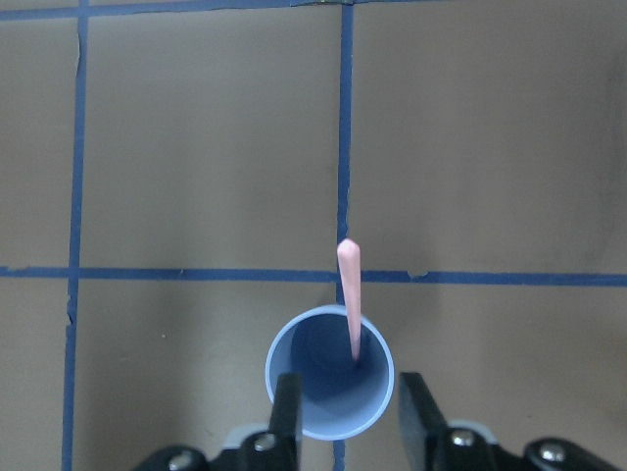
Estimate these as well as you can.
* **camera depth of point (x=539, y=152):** 40.7 cm
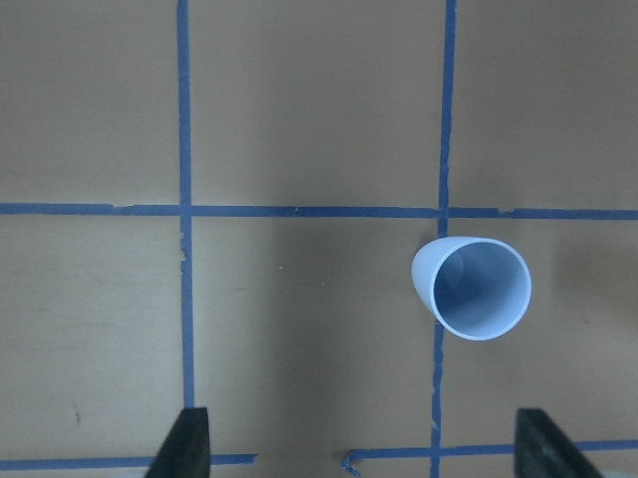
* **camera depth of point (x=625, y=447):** 53.7 cm
